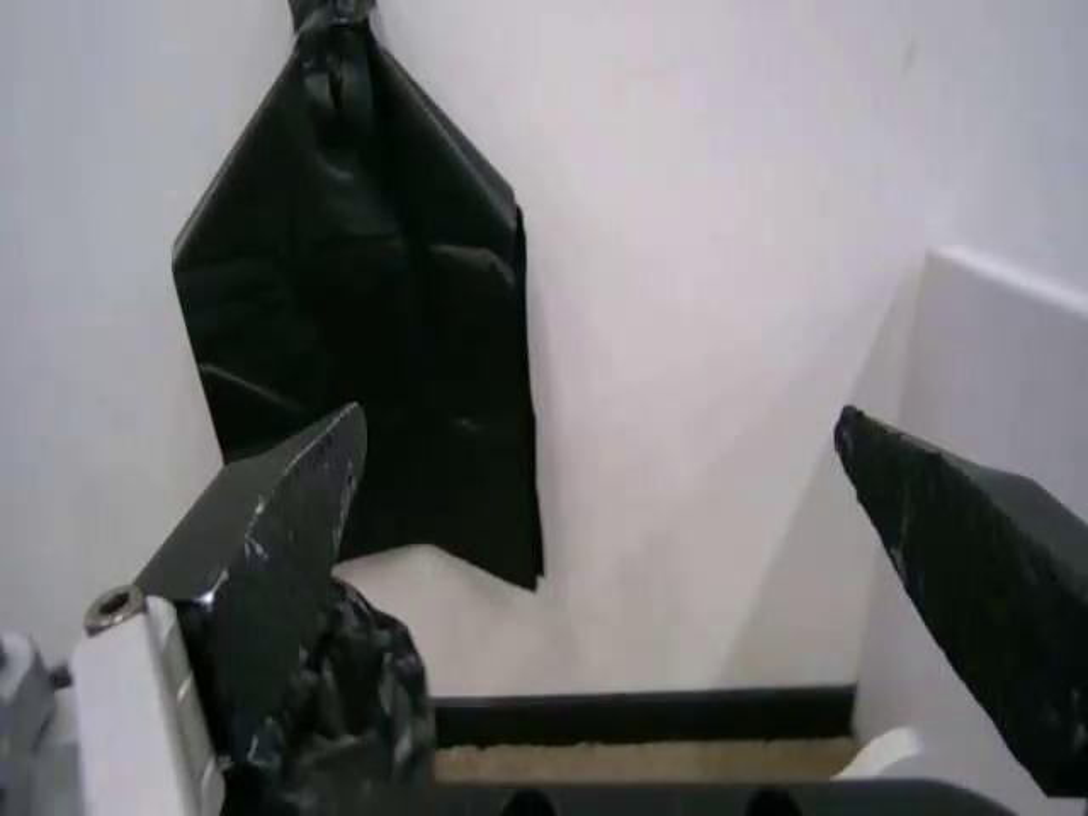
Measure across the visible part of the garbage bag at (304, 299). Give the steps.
Actual span ~ 28.3 cm
Edges: (182, 307), (523, 287)
Span in the image = sqrt((523 - 182)**2 + (307 - 287)**2) = 342 px
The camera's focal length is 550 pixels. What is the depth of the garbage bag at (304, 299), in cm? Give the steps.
Depth = focal length * actual span / span in the image = 550 * 28.3 / 342 = 45.5 cm
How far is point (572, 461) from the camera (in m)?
0.535
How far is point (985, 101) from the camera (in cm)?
42.9
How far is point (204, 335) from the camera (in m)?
0.462
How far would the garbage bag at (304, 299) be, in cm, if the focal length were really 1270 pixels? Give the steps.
Depth = focal length * actual span / span in the image = 1270 * 28.3 / 342 = 105.1 cm
